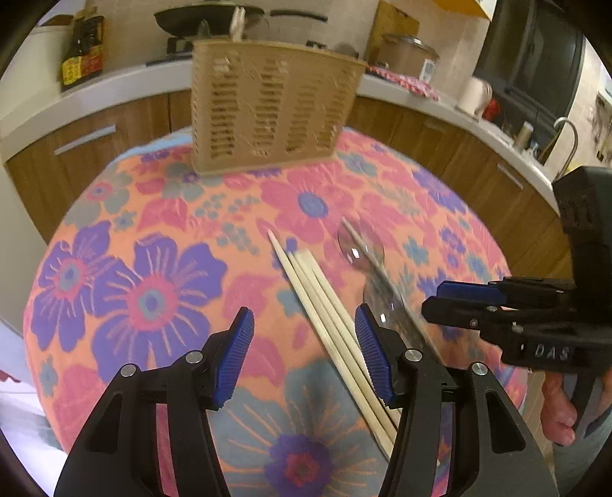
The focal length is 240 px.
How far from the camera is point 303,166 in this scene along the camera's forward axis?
277mm

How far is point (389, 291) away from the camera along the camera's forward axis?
18.7 cm

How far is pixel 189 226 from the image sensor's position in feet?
0.597

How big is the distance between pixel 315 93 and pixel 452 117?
0.732 m

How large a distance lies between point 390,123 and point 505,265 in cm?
50.4

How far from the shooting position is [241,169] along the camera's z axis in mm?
243

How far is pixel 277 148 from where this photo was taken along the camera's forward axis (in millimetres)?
244

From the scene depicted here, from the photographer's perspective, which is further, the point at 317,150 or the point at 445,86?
the point at 445,86

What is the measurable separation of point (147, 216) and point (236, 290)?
115 millimetres

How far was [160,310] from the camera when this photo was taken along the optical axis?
13.3 centimetres

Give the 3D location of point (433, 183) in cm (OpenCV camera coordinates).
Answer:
(21.9, -12.0, 34.9)

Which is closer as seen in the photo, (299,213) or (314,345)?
(314,345)

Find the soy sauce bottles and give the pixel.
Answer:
[82,48]

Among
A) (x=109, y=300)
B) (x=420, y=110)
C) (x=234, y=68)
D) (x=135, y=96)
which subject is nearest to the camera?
(x=109, y=300)

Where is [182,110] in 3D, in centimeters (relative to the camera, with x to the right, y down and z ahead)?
(-22.0, -25.4, 31.9)

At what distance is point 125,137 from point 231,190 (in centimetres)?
29.8

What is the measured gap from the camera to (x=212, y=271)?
0.162m

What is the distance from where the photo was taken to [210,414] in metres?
0.103
